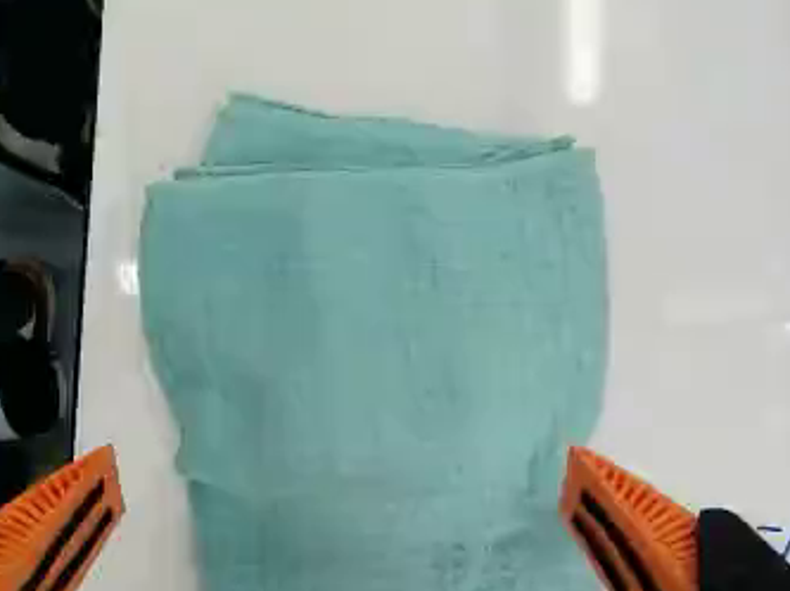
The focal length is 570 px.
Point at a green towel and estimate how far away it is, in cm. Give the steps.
Position in the image: (376, 290)
Edge pixels: (179, 422), (591, 422)
Apparent size = 591 - 179 = 412 px
Actual size ≈ 16.6 cm
Distance from the camera = focal length × actual size / apparent size = 570 × 16.6 / 412 = 23.0 cm
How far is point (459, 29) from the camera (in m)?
0.256
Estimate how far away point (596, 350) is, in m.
0.233
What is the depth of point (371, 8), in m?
0.255
